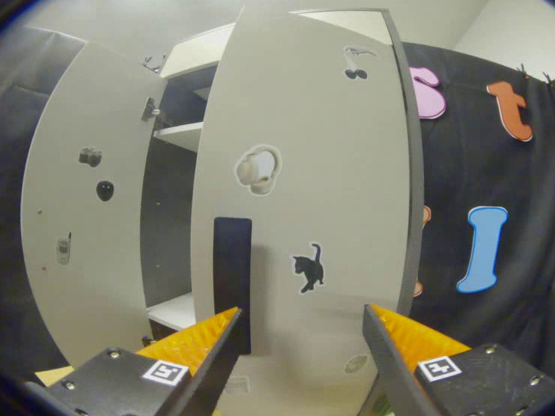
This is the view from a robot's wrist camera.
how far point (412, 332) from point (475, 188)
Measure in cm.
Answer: Around 74.0 centimetres
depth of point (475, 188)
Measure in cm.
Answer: Around 56.7 centimetres
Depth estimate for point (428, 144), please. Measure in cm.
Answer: Around 61.1 centimetres
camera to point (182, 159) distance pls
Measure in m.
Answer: Around 0.593 metres
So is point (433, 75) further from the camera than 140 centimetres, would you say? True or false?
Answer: False
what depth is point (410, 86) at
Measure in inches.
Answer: Around 11.6 inches
